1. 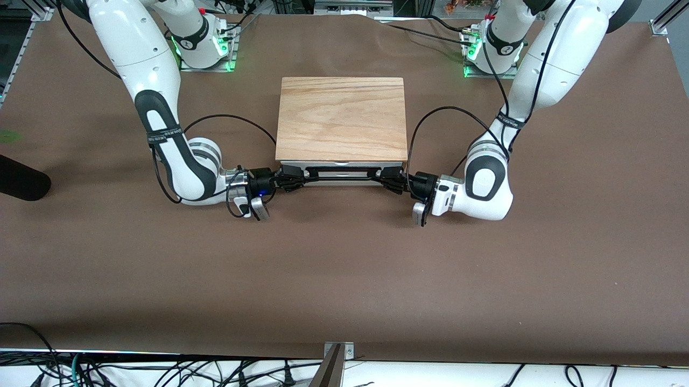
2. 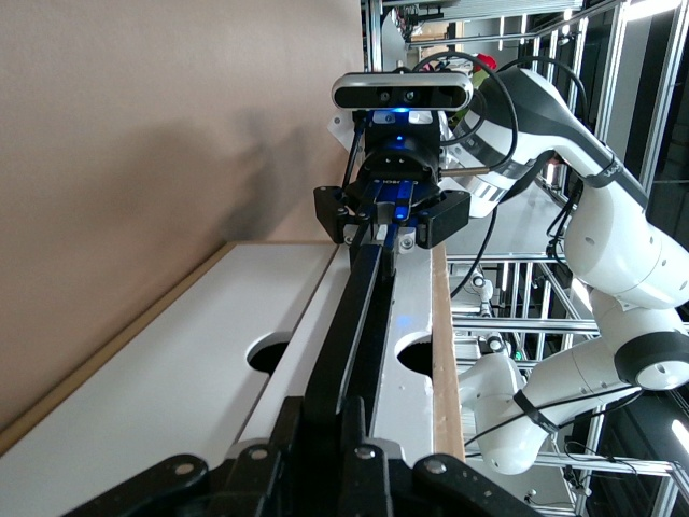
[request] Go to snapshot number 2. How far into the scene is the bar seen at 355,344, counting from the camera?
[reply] 18.4 cm.
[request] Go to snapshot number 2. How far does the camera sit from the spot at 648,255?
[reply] 49.6 cm.
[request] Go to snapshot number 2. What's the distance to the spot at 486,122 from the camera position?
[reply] 45.8 cm.
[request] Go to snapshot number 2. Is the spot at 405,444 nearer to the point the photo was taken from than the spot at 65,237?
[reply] Yes.
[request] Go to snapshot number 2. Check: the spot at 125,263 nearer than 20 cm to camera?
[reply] No.
